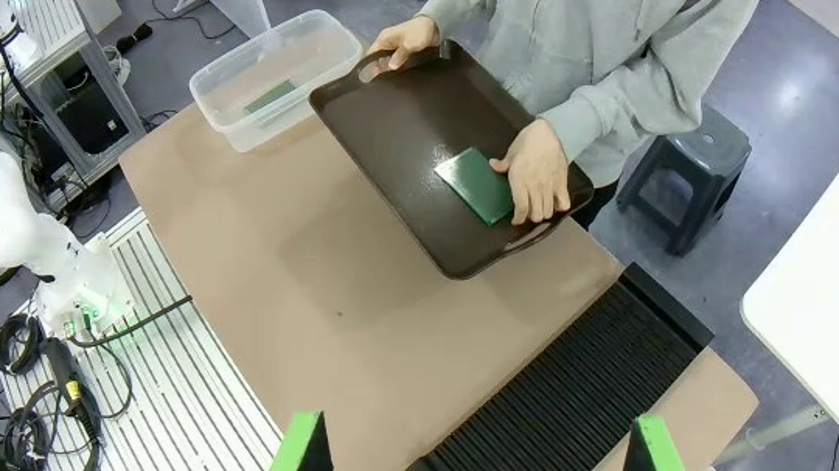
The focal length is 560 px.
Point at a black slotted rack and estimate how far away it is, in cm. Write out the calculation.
Location: (561, 422)
Edge pixels: (523, 367), (607, 455)
Size in pixels = √((607 − 523)² + (455 − 367)²) = 122 px
Real size ≈ 18.0 cm
Depth = focal length × real size / size in pixels = 560 × 18.0 / 122 = 82.6 cm
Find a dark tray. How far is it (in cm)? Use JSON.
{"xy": [393, 132], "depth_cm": 82.2}
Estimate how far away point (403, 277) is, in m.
0.904
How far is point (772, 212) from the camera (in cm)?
202.0
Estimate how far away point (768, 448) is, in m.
1.593
